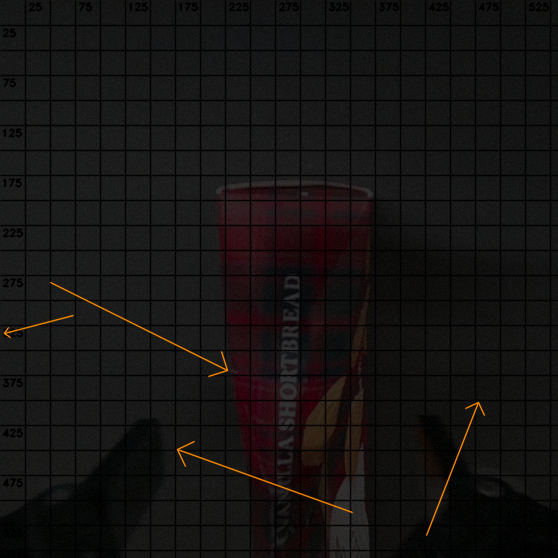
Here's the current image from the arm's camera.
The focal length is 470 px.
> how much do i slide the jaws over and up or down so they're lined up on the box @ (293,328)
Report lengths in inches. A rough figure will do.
0 to the right, 2 up
